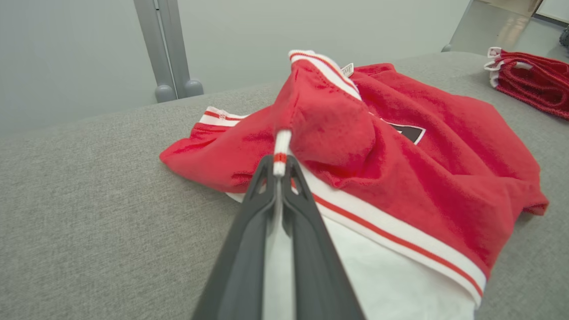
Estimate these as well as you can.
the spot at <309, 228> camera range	0.072 m.
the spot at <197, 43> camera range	0.505 m.
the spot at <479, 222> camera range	0.140 m.
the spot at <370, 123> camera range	0.145 m.
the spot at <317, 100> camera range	0.123 m.
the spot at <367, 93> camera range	0.262 m.
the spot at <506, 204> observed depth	0.149 m.
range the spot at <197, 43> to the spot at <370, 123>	0.488 m.
